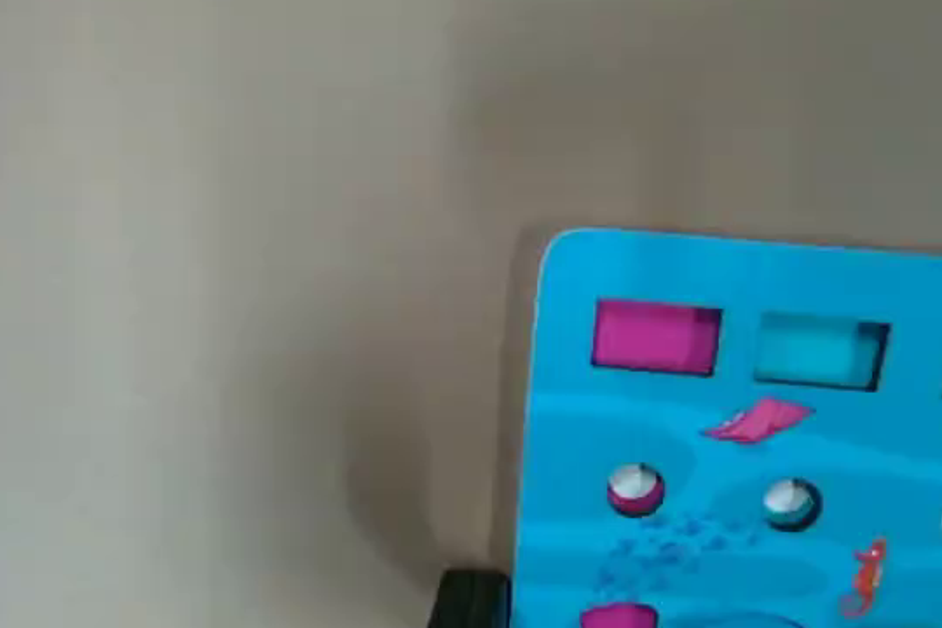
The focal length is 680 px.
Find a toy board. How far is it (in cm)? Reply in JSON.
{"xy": [794, 501], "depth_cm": 14.2}
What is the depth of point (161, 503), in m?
0.154
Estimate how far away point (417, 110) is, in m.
0.131
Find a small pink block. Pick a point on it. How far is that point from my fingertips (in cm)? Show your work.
Where the fingertips would meet: pixel (476, 607), depth ≈ 15.6 cm
Small pink block: pixel (639, 335), depth ≈ 13.4 cm
Forward = object depth - fingertip depth = 13.4 - 15.6 = -2.2 cm
Right of the fingertips ≈ 3.3 cm
Down from the fingertips ≈ -6.1 cm
Straight-line distance = sqrt(forward^2 + right^2 + down^2) = sqrt((-2.2)^2 + 3.3^2 + (-6.1)^2) = 7.3 cm
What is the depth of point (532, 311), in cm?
13.9
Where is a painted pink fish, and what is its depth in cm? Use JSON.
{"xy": [756, 423], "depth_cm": 13.6}
